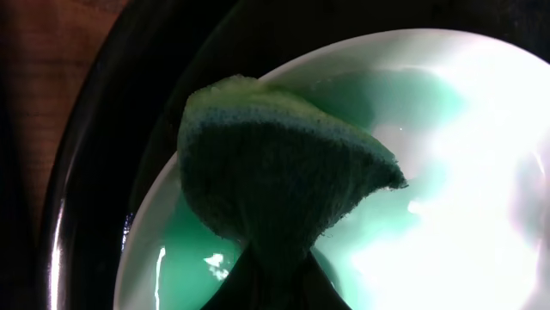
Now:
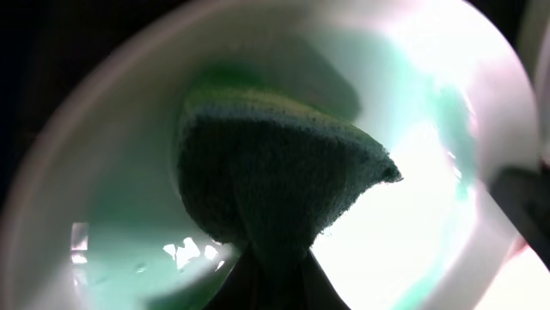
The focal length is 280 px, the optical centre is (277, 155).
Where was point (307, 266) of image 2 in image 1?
on the gripper
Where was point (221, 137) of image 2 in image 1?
moved
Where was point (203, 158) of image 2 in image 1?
moved
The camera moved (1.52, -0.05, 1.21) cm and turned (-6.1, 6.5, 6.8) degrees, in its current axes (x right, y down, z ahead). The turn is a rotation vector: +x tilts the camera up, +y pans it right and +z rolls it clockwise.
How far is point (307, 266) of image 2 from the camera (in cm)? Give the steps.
Match in image 1: it moves with the camera, so can't triangulate
Depth ~ 7.2 cm
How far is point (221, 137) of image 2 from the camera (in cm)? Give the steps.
Match in image 1: it moved, so can't triangulate
Depth ~ 8.1 cm
